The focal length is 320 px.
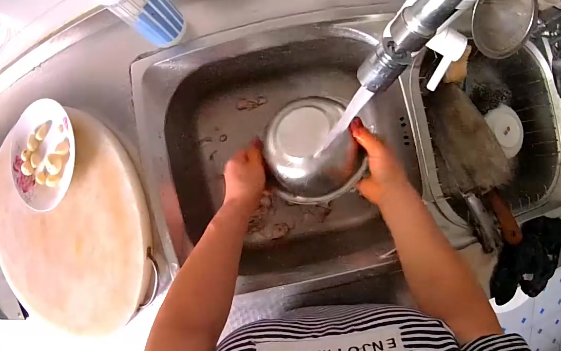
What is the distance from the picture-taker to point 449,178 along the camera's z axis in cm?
45.7

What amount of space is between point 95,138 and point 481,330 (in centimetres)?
56.4

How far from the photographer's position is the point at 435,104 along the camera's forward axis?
477mm

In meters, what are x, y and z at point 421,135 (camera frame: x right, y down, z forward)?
(0.206, -0.061, 0.430)

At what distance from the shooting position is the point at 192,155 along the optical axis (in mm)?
612

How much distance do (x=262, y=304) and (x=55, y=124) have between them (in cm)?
44.7

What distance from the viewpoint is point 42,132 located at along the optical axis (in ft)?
1.381

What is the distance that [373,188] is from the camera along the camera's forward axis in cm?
41.6

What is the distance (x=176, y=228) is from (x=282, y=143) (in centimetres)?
20.1

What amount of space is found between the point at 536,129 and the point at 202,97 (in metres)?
0.652

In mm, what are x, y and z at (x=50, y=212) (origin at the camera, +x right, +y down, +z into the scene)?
(-403, 57, 437)

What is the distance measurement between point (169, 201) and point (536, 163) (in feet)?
2.100

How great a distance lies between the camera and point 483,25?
256 millimetres

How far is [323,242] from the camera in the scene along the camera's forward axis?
0.577m

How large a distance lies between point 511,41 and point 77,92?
2.609 ft

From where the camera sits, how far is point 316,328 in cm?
27.9

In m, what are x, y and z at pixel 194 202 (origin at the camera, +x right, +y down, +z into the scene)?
(-0.176, 0.053, 0.630)

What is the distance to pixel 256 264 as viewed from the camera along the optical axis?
57.0 cm
